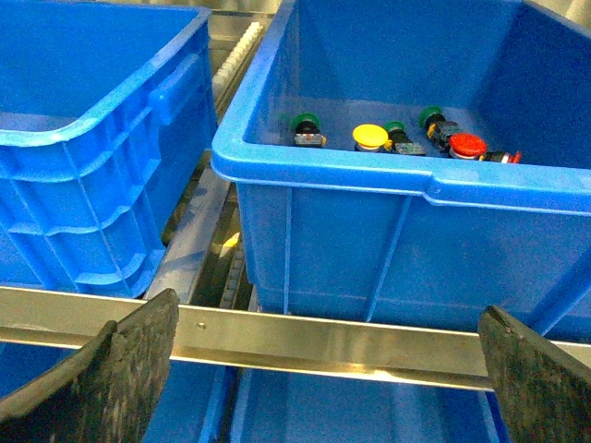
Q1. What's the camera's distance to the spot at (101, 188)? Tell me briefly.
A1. Estimated at 24.3 centimetres.

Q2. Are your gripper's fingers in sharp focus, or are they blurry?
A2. They look blurry, while the scene beyond them is sharper.

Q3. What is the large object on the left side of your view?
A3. A blue plastic bin

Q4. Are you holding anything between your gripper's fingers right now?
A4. No, nothing is between them.

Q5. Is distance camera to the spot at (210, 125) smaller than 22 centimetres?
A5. no

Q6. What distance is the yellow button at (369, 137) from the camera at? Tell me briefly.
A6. Estimated at 42.6 centimetres.

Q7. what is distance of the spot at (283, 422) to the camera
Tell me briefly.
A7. Around 67.9 centimetres.

